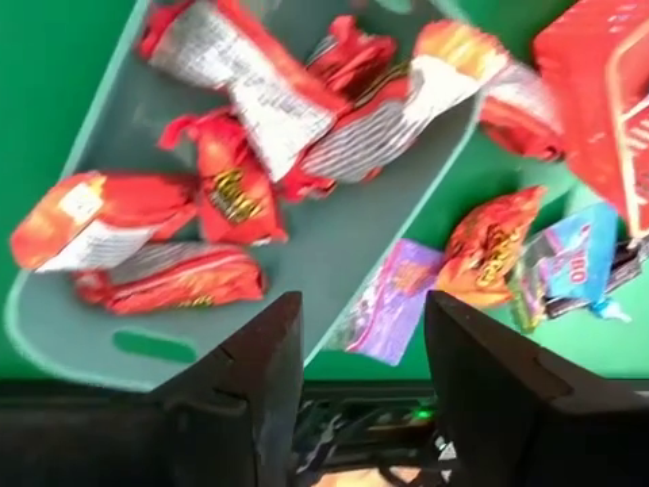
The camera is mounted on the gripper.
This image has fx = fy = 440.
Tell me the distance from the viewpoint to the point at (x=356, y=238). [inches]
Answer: Around 6.9 in.
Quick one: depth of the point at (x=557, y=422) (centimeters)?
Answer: Around 5.9 cm.
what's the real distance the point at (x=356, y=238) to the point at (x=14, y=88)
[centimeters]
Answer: Around 13.1 cm.
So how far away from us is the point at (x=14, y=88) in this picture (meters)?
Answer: Around 0.147 m.
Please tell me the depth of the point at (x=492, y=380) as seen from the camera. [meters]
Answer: Around 0.076 m.
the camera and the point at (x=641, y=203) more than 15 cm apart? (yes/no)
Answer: Yes.
